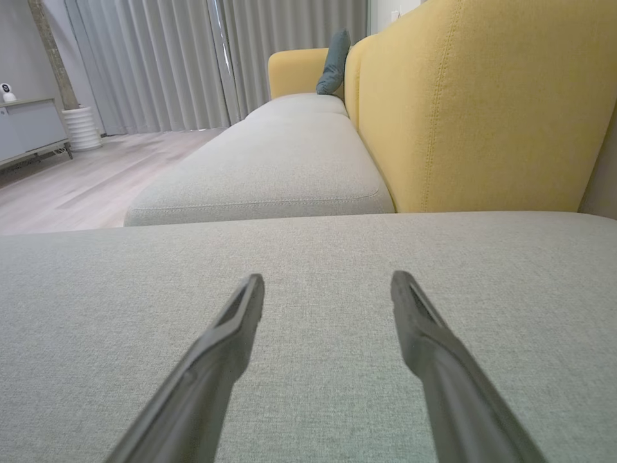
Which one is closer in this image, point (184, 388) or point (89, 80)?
point (184, 388)

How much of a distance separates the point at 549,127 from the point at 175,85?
3854 millimetres

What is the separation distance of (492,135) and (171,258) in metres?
0.483

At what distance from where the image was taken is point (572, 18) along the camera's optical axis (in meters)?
0.415

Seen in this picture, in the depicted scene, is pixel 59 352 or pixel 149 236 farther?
pixel 149 236

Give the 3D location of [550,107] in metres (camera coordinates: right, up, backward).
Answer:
(0.358, 0.184, -0.458)

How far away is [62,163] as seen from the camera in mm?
2695

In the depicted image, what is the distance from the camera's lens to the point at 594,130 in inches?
18.55

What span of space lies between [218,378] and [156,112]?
4.216m

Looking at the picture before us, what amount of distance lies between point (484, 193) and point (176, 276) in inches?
19.00

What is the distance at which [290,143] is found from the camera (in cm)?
88.5

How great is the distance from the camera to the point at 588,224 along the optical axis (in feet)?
1.258

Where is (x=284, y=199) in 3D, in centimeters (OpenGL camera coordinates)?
(-4.6, 6.1, -61.9)

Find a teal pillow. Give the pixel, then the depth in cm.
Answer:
[332, 60], 226.2 cm

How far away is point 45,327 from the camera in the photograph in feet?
0.850

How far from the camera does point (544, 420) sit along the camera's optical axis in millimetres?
159

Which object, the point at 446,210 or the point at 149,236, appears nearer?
the point at 149,236

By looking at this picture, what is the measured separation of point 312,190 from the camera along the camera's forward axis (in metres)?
0.627
